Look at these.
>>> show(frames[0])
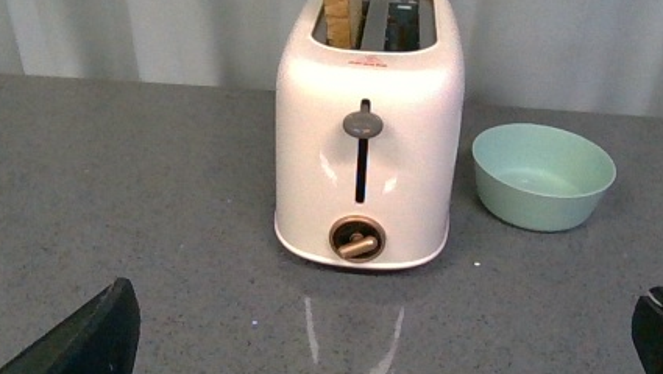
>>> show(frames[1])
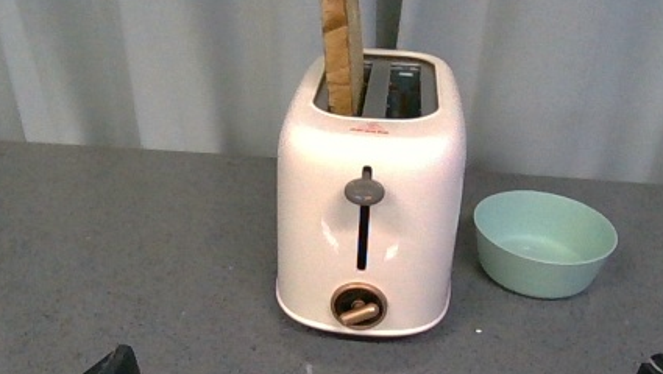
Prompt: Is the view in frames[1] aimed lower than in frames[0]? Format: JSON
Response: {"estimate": "no"}

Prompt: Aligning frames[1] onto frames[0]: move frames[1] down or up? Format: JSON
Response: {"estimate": "up"}

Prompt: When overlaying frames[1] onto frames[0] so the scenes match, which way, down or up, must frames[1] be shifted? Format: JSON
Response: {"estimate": "up"}

